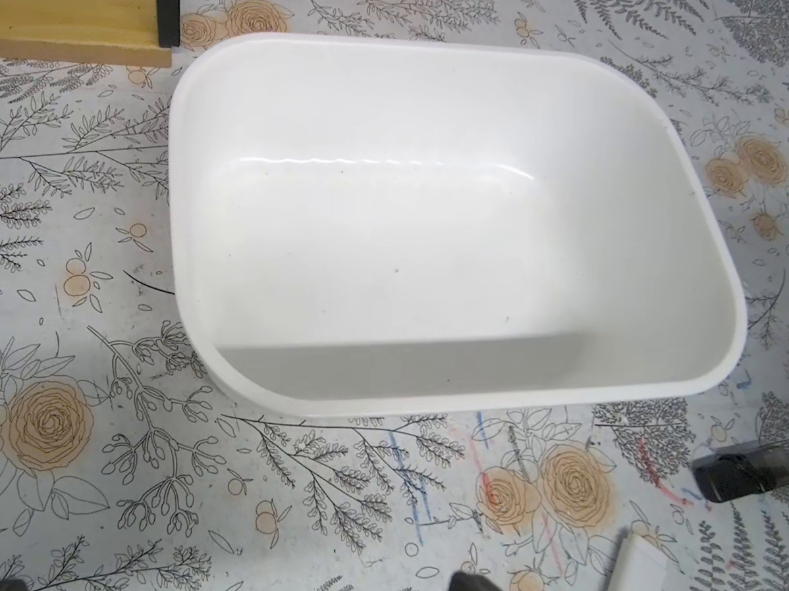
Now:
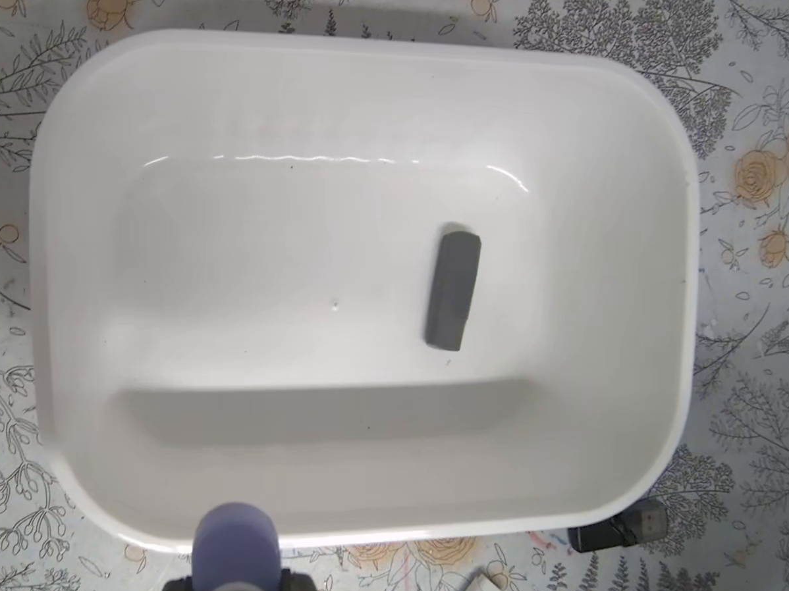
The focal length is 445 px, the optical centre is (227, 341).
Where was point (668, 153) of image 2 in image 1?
[655, 129]
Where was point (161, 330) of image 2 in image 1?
[272, 299]
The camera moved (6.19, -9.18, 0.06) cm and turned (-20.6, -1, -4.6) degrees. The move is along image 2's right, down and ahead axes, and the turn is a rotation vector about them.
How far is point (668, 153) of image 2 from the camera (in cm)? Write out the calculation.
Match in image 1: (655, 129)
Lens distortion: small, but non-square pixels can throw off triangulation
Depth: about 18.4 cm
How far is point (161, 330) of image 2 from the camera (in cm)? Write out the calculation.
Match in image 1: (272, 299)
Lens distortion: small
With the camera's turn undone = (272, 299) rotated by (20.6, 1, 4.6) degrees = (296, 129)
Shift in y = 129 - 330 = -201 px
Pixels from centre = 129 - 341 = -212 px
Depth = (focal length * move down - pixels from centre * move ahead) / shift = (445 * (-9.18) - (-212) * 0.06) / (-201) = (-4085.1 - (-12.72)) / (-201) = -4072.38 / (-201) = 20.3 cm
